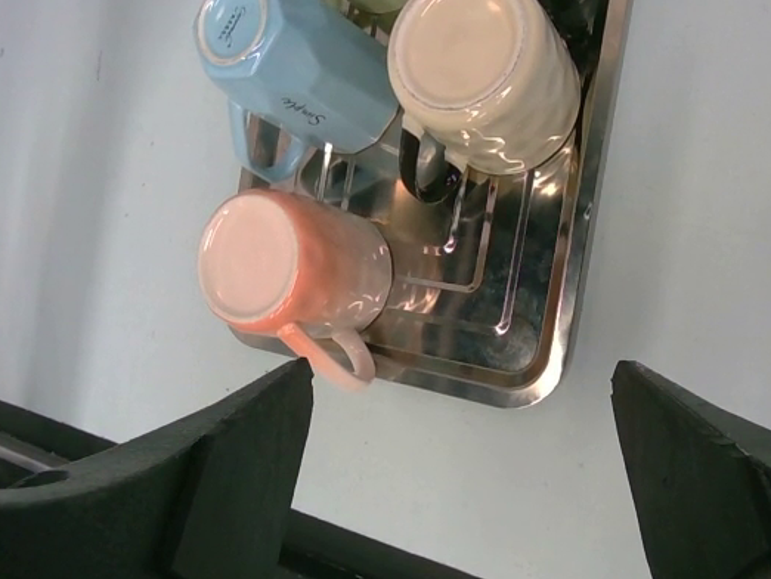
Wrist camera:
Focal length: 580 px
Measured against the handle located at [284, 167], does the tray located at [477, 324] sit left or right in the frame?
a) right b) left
a
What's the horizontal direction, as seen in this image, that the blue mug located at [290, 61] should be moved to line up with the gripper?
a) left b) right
b
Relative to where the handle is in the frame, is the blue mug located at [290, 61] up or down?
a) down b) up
b
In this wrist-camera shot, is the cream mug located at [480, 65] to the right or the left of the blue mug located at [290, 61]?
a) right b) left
a
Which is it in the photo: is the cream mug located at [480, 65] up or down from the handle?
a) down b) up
b
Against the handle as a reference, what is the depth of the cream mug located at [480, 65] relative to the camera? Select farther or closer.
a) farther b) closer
b
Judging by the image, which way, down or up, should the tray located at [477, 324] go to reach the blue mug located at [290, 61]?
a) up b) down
a
